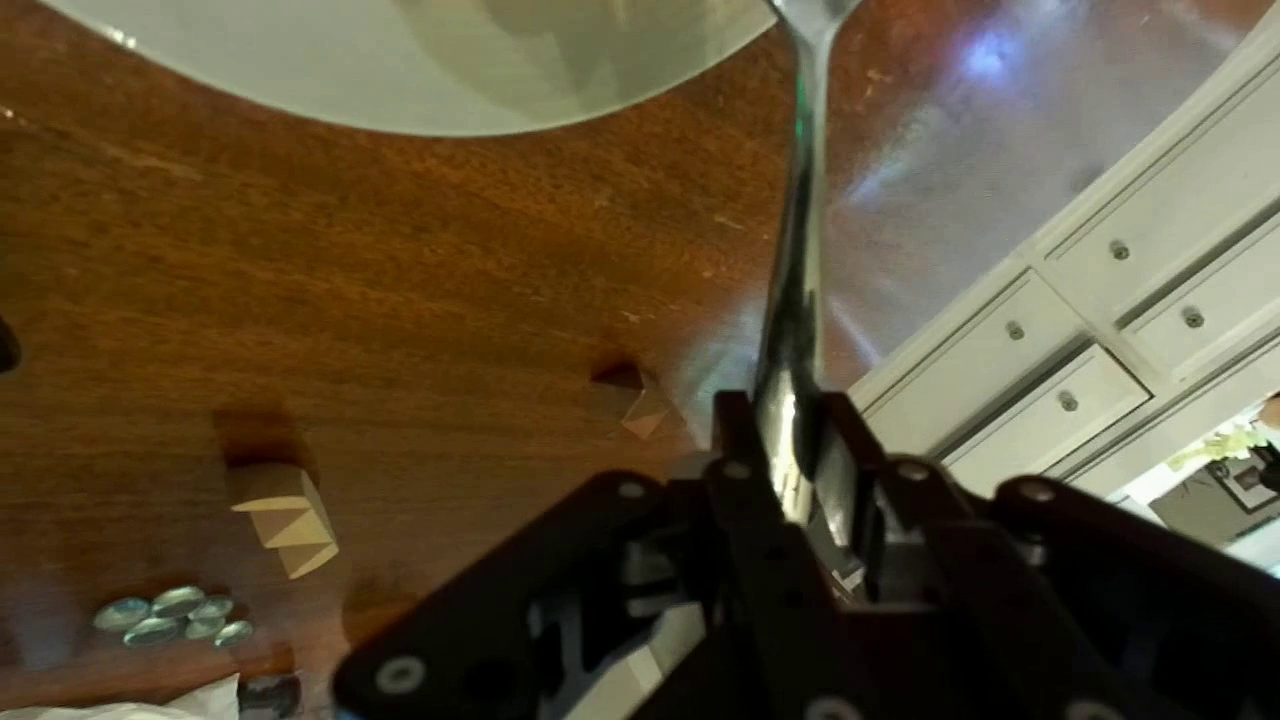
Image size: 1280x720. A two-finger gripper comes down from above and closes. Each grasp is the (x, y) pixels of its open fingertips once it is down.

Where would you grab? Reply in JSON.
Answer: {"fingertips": [[226, 518], [342, 478]]}

